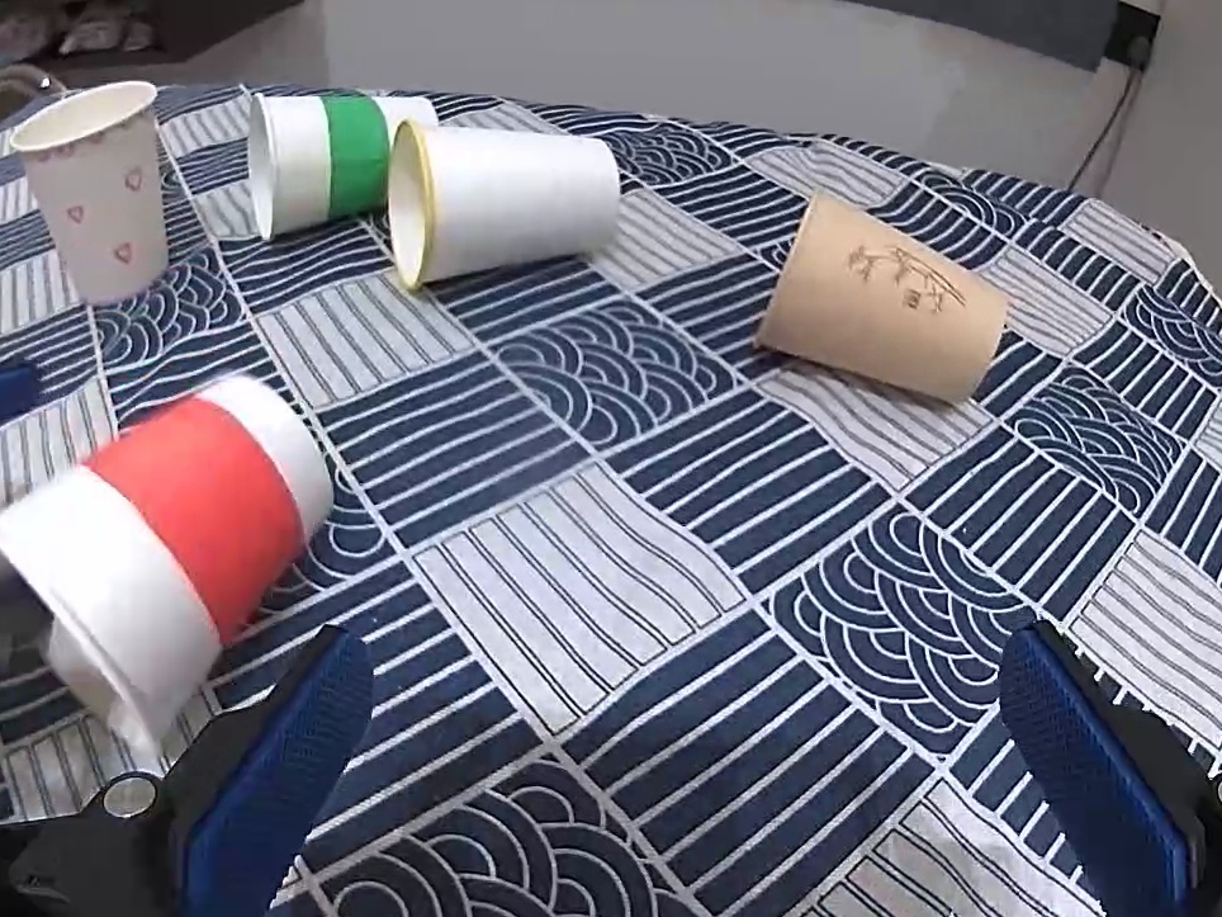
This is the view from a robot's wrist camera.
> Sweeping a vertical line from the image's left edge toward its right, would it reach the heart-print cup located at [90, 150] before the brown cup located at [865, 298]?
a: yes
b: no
a
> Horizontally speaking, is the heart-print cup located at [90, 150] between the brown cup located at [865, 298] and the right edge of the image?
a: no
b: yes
a
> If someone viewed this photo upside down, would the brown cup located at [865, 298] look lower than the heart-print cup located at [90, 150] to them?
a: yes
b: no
b
